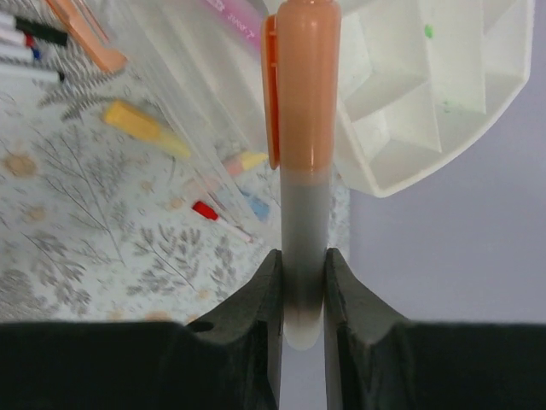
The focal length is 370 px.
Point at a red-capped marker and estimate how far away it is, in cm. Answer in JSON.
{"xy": [202, 208], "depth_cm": 42.9}
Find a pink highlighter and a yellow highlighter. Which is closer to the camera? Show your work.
Pink highlighter: pixel (245, 27), depth ≈ 22.9 cm
Yellow highlighter: pixel (124, 117), depth ≈ 33.4 cm
Comparison: 22.9 < 33.4
Answer: pink highlighter
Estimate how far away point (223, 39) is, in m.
0.244
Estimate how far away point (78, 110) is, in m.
0.321
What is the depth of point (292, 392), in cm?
56.0
